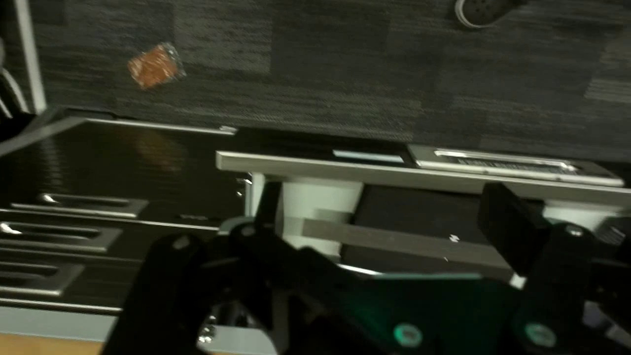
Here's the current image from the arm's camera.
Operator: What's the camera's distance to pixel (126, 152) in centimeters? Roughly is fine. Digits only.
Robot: 93
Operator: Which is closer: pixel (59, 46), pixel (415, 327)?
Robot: pixel (415, 327)
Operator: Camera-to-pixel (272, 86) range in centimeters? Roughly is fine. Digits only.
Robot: 126
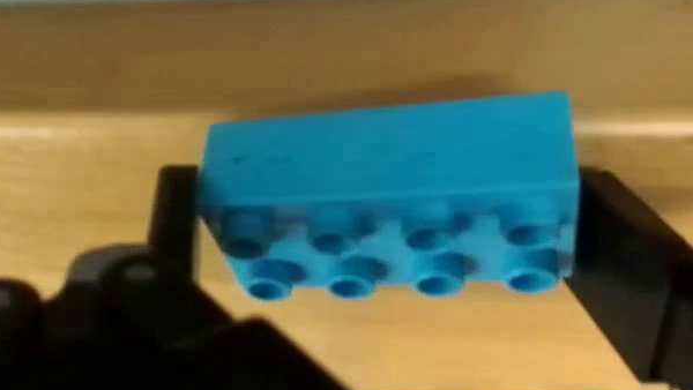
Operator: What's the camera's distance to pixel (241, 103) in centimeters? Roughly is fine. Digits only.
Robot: 17
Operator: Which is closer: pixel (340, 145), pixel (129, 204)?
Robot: pixel (340, 145)
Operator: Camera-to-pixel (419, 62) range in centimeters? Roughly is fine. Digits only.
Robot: 18
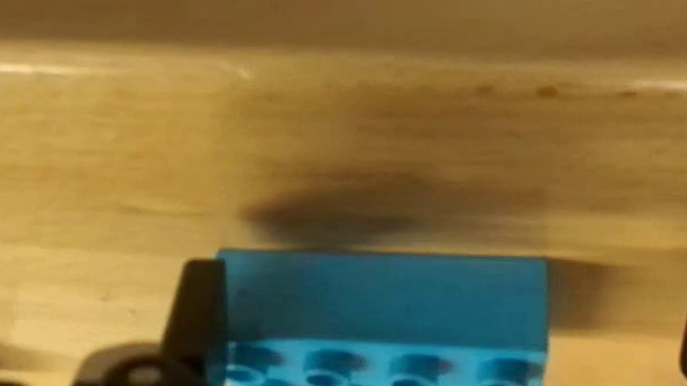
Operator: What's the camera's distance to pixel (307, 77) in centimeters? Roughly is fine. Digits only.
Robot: 12
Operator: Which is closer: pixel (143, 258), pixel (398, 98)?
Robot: pixel (398, 98)
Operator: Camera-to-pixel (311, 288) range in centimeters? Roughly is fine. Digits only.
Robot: 16
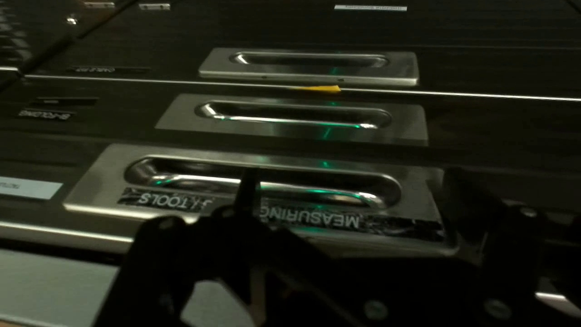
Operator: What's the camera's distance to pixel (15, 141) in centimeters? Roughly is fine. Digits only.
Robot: 25
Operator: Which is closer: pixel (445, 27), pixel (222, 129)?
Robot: pixel (222, 129)
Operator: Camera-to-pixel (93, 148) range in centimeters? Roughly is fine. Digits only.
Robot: 24
